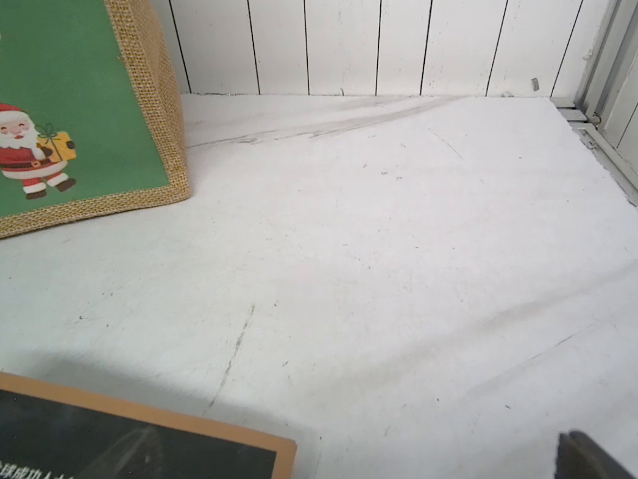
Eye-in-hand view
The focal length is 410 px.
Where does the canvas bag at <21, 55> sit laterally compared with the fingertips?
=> 18.9 centimetres left
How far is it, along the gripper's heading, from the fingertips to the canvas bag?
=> 17.7 centimetres
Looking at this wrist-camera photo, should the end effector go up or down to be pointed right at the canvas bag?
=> Up
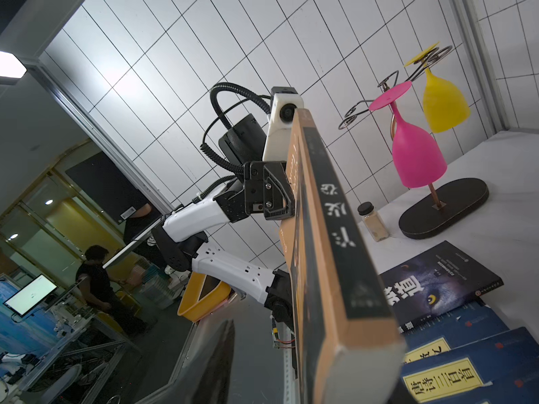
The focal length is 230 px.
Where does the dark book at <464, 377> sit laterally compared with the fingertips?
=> 5.1 centimetres right
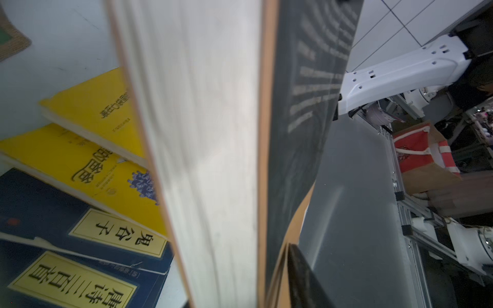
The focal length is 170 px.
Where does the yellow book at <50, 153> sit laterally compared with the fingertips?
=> 22.3 centimetres left
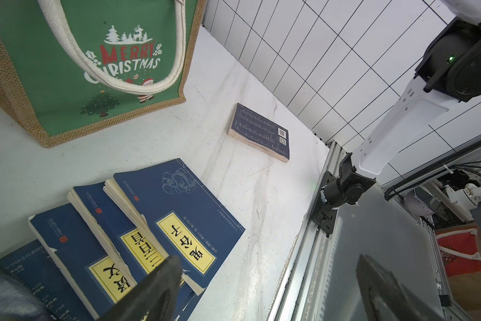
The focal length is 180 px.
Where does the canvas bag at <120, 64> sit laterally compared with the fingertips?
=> 20.6 centimetres left
